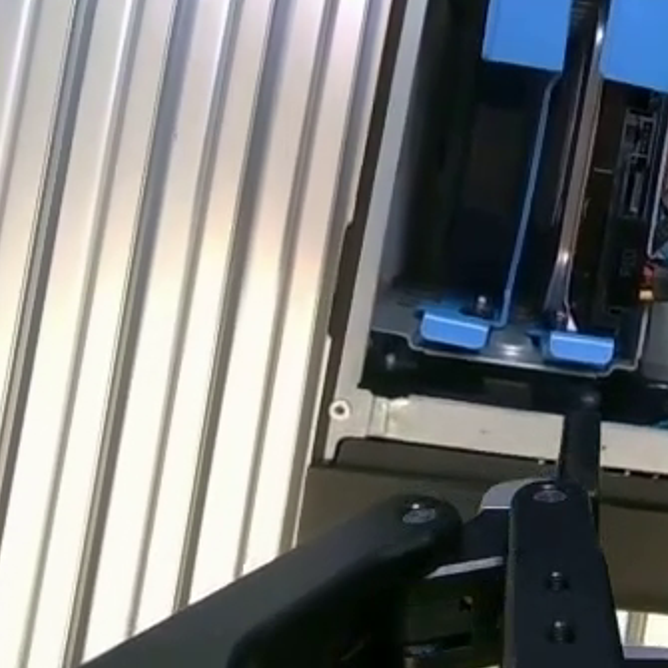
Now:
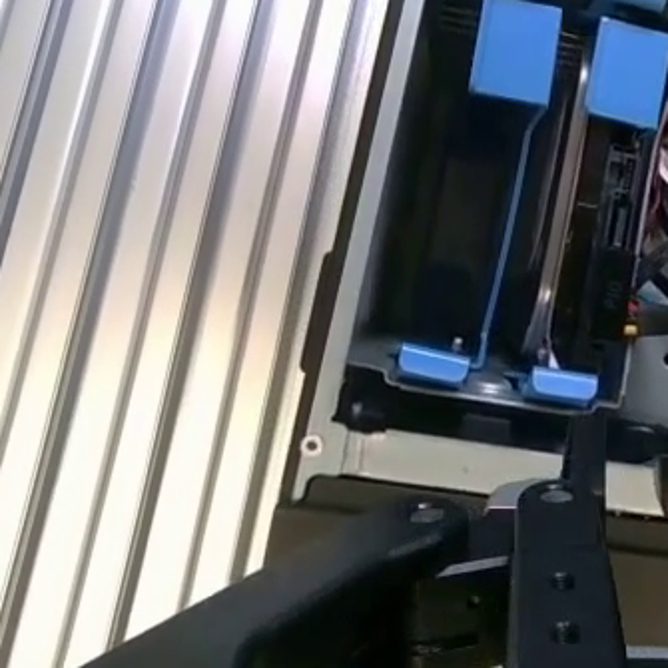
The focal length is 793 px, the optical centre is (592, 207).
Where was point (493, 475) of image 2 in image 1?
[511, 437]
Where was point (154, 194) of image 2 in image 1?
[194, 146]
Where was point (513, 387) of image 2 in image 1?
[535, 347]
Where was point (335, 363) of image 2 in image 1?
[360, 330]
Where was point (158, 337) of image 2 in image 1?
[206, 284]
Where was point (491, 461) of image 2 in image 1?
[509, 424]
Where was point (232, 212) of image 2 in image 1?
[269, 162]
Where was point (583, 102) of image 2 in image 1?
[598, 66]
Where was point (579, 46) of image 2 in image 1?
[596, 3]
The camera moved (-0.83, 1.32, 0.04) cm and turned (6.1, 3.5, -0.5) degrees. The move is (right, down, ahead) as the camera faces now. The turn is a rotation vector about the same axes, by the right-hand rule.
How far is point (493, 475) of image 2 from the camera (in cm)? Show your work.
Same point in image 1: (511, 437)
Lens distortion: small
Corrected for the turn = (511, 437) rotated by (-6.1, -3.5, 0.5) degrees = (455, 533)
Shift in y = 533 - 475 = 58 px
Pixels from centre = 533 - 207 = 326 px
Depth = (focal length * move down - pixels from centre * move ahead) / shift = (793 * 1.32 - 326 * 0.04) / 58 = (1046.76 - 13.04) / 58 = 1033.72 / 58 = 17.8 cm
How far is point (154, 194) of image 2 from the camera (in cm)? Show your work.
Same point in image 1: (194, 146)
Lens distortion: small
Corrected for the turn = (194, 146) rotated by (-6.1, -3.5, 0.5) degrees = (133, 226)
Shift in y = 226 - 194 = 32 px
Pixels from centre = 226 - 207 = 19 px
Depth = (focal length * move down - pixels from centre * move ahead) / shift = (793 * 1.32 - 19 * 0.04) / 32 = (1046.76 - 0.76) / 32 = 1046 / 32 = 32.7 cm
